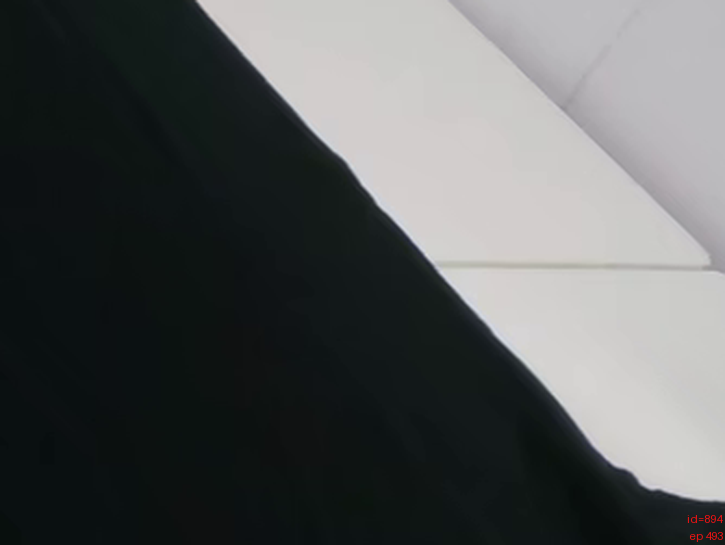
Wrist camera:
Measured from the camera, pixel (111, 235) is 495 millimetres away.
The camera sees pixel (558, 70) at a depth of 1040 millimetres.
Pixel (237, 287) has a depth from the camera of 521 millimetres.
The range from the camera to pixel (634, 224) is 904 millimetres.
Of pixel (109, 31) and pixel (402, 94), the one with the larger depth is pixel (402, 94).
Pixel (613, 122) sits 1015 millimetres from the camera.
